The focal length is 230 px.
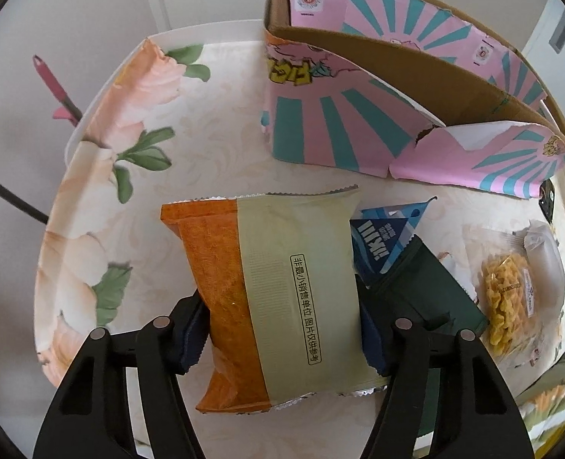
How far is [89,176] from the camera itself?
0.507ft

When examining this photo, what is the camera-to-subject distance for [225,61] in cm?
20.6

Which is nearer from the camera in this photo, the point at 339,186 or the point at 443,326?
the point at 443,326

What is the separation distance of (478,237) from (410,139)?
109 millimetres

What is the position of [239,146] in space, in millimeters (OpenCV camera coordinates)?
(-32, -62, 167)

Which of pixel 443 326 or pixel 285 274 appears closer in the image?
pixel 285 274

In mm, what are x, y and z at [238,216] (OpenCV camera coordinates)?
(-18, -5, 94)

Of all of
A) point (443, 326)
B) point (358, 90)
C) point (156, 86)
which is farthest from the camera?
point (156, 86)

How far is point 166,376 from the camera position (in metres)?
0.052

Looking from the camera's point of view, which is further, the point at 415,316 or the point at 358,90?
the point at 415,316

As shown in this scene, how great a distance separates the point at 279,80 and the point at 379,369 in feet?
0.407

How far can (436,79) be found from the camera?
0.072 metres

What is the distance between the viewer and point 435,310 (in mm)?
118

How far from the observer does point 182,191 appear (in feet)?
0.505

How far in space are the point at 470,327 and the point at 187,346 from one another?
0.169 m

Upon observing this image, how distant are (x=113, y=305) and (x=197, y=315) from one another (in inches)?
3.80

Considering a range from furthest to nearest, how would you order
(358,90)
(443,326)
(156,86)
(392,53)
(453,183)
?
(156,86) → (453,183) → (443,326) → (358,90) → (392,53)

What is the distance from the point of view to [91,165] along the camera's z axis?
0.512ft

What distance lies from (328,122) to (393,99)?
0.128 feet

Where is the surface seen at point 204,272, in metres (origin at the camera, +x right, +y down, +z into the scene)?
(-0.031, 0.018, 0.090)

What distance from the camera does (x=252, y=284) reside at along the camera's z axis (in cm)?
8.8

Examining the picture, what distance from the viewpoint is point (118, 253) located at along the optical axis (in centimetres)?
13.8

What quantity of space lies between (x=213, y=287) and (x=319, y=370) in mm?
56
